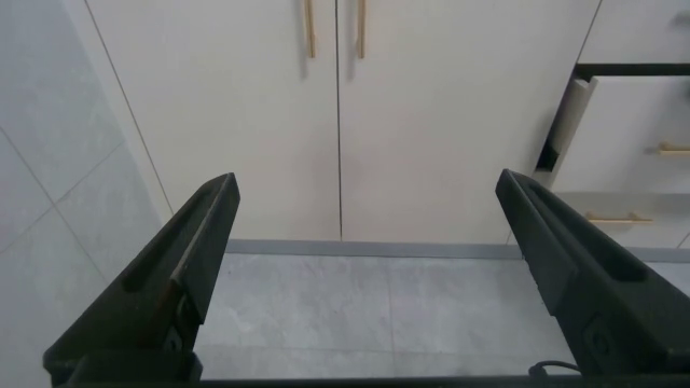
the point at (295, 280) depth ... 36.8 in.
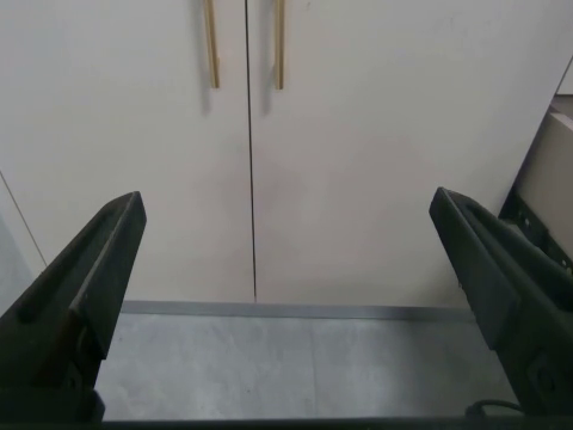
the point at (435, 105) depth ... 20.6 in.
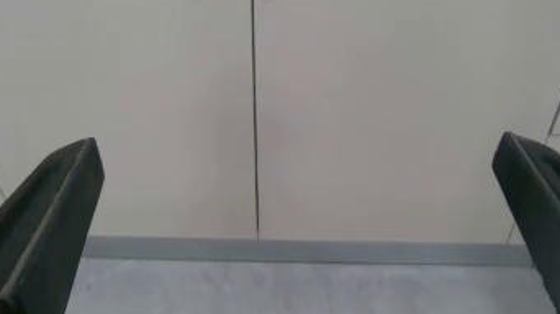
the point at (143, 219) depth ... 33.9 in.
